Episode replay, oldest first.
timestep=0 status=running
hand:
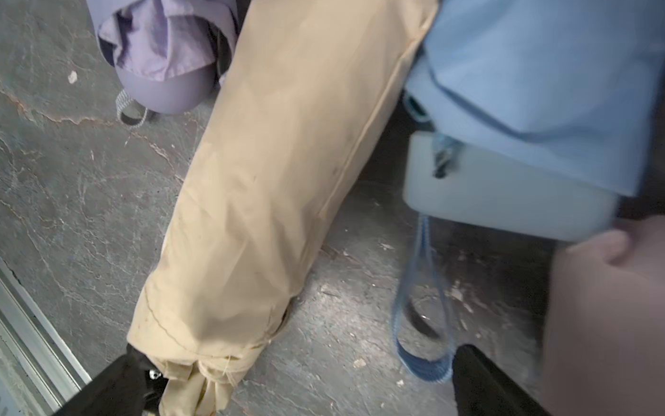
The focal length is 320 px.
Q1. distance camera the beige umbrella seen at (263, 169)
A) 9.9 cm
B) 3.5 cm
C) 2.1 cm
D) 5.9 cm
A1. A)

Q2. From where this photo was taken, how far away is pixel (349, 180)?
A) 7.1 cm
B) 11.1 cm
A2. B)

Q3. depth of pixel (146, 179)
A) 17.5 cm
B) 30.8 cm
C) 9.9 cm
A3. A)

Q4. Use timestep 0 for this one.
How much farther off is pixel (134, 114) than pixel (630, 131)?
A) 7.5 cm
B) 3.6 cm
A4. A)

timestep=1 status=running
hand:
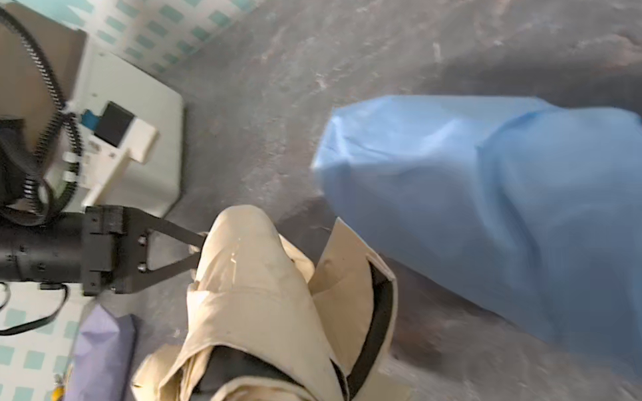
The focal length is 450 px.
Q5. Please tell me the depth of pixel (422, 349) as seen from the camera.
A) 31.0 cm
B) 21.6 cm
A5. B)

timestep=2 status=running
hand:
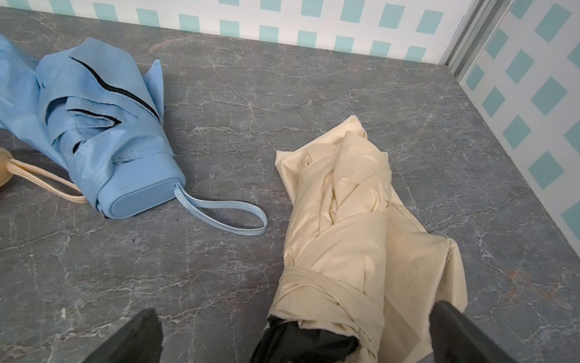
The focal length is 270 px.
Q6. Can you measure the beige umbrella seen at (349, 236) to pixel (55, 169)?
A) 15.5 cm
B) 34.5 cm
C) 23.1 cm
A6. C)

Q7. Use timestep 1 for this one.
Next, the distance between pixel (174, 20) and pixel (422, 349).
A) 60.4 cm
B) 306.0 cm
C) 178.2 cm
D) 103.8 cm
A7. A)

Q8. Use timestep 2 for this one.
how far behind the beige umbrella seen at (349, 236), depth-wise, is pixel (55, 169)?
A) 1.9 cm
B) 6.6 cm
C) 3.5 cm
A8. B)

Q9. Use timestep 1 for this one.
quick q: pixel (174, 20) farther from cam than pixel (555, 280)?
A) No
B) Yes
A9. B)

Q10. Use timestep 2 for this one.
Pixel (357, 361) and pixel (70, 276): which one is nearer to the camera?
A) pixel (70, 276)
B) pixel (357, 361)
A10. B)

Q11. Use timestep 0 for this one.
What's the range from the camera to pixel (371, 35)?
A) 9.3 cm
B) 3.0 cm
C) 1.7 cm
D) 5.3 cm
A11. A)

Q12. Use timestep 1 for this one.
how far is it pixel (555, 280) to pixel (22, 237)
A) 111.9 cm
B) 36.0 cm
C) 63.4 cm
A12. B)

